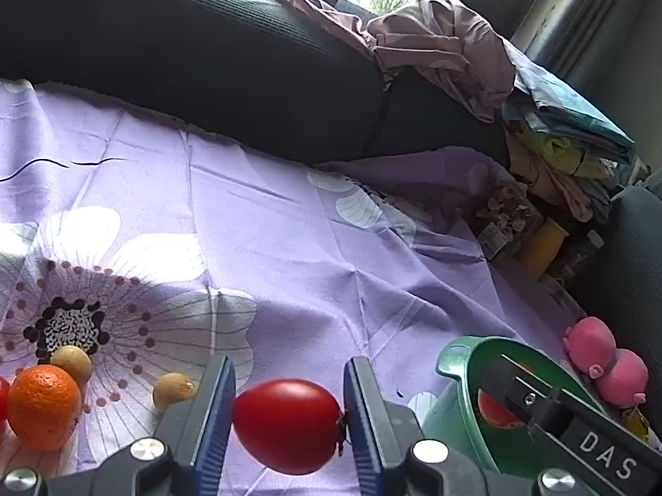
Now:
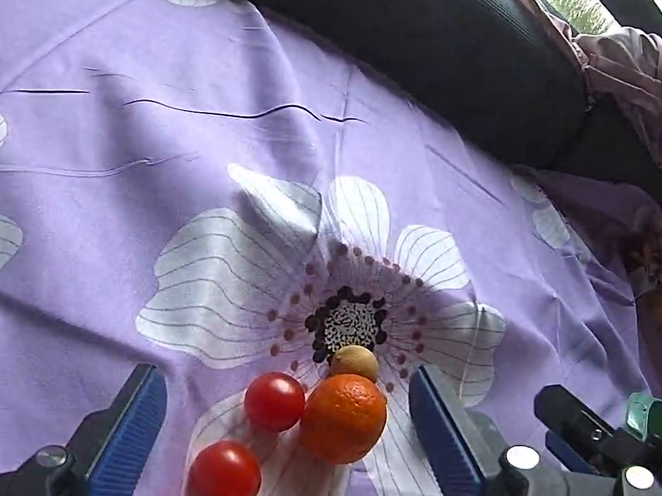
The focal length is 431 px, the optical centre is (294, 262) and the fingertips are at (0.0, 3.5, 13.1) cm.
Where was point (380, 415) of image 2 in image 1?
[69, 398]
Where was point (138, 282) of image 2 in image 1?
out of view
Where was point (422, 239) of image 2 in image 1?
[153, 244]
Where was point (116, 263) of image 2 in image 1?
out of view
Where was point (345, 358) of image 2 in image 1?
[53, 357]
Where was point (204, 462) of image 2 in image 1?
out of view
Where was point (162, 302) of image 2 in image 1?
out of view
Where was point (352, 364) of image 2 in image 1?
[55, 360]
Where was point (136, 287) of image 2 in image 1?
out of view
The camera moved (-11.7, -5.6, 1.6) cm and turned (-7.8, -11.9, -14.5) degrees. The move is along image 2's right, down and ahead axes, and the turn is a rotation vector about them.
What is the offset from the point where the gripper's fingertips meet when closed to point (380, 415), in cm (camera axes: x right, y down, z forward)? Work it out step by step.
In image 1: (69, 398)
Lens distortion: too large to triangulate
Depth by eye ≈ 17.8 cm
Right of the camera ≈ 3.8 cm
Down from the camera ≈ 6.7 cm
From the fingertips = (right, down, depth) - fingertips = (3.8, 6.7, 17.8) - (0.0, 3.5, 13.1) = (3.8, 3.2, 4.7) cm
Between the fingers? no
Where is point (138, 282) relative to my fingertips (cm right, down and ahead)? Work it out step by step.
In image 1: out of view, so can't triangulate
Depth by eye ≈ 18.4 cm
Right of the camera ≈ -7.0 cm
Down from the camera ≈ 0.9 cm
From the fingertips = (right, down, depth) - fingertips = (-7.0, 0.9, 18.4) - (0.0, 3.5, 13.1) = (-7.0, -2.6, 5.3) cm
Between the fingers? no
